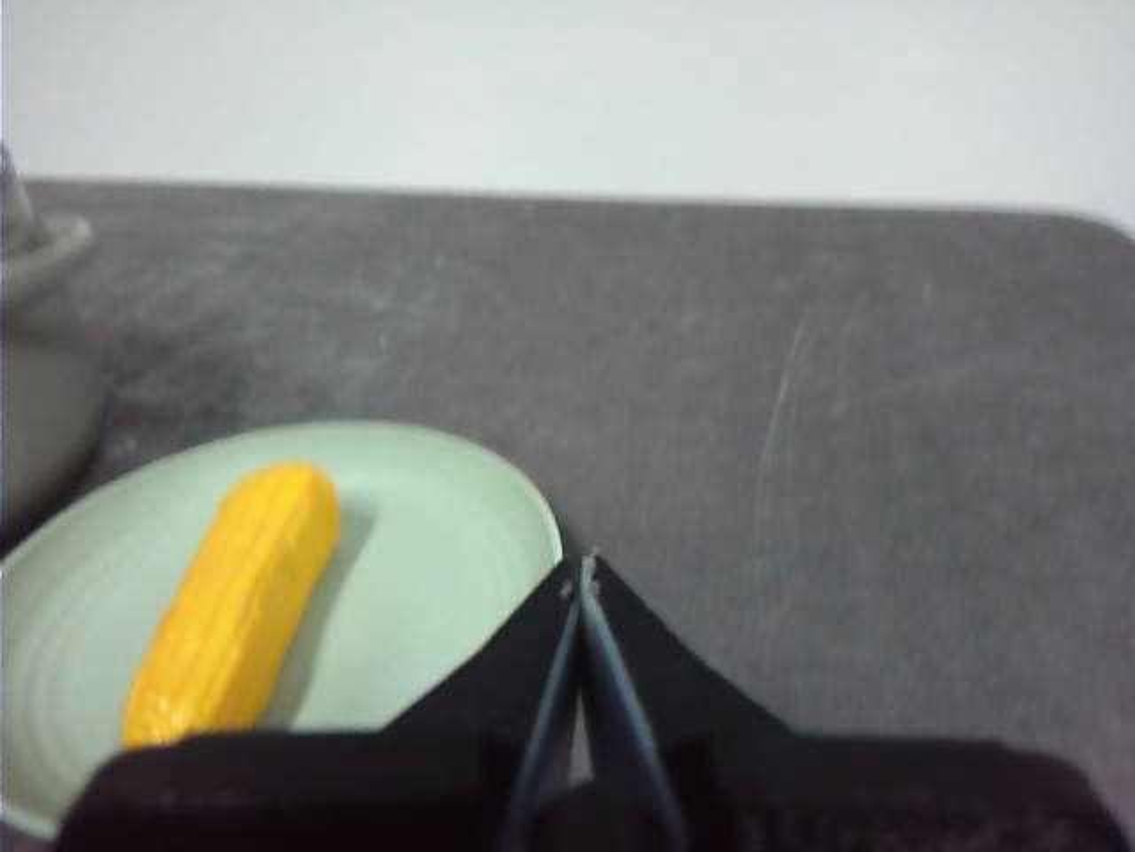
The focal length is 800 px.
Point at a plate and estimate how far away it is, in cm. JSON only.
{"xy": [444, 533], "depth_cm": 33.0}
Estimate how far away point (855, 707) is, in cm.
26.2
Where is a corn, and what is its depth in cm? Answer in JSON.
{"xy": [240, 595], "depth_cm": 25.5}
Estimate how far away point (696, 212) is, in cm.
72.2
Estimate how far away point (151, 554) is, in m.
0.320
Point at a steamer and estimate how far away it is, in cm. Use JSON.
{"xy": [36, 357], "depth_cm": 30.9}
